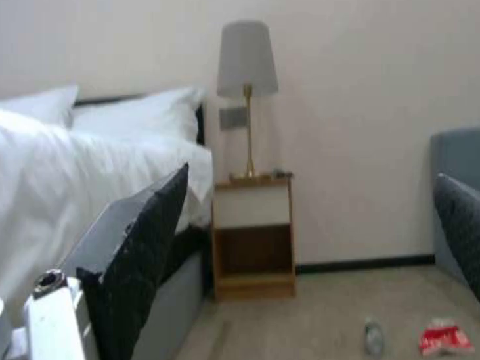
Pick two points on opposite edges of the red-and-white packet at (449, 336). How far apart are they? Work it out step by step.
Actual span ≈ 14.7 cm
Opposite edges: (420, 338), (465, 335)
Span in pixels = √((465 − 420)² + (338 − 335)²) = 45 px
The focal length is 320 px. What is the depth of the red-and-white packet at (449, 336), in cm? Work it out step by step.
Depth = focal length × actual span ÷ span in pixels = 320 × 14.7 ÷ 45 = 104.5 cm
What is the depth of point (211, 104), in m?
1.923
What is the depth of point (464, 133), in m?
1.761
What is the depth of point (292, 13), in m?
1.892
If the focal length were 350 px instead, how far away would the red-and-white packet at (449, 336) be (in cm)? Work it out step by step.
Depth = focal length × actual span ÷ span in pixels = 350 × 14.7 ÷ 45 = 114.3 cm
